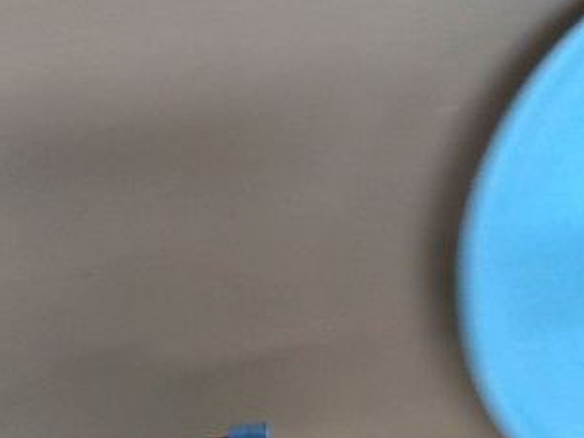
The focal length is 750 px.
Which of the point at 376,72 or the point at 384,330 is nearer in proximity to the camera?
the point at 376,72

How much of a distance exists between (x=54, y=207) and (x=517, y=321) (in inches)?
5.88

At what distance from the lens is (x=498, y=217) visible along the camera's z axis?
22.3cm

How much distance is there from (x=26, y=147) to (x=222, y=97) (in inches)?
2.44

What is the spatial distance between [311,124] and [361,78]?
0.067ft

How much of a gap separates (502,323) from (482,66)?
7.9 centimetres

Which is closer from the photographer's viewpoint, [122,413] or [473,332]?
[473,332]

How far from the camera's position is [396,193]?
0.233m

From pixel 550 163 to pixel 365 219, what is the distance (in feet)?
0.193

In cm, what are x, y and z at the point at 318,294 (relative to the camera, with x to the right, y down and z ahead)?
(0.9, 2.4, 24.2)

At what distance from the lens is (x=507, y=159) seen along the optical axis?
0.216 metres

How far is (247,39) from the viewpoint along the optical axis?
220mm

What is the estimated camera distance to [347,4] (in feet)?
0.713

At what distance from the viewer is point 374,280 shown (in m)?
0.241

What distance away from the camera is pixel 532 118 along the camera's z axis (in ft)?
0.704

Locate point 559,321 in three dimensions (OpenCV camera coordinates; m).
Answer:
(0.087, 0.033, 0.239)

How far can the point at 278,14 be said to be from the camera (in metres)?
0.218

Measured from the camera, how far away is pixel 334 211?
23.5 centimetres

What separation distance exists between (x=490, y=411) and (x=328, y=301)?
70 mm

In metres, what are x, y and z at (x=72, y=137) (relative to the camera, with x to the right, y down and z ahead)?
(-0.066, -0.025, 0.227)
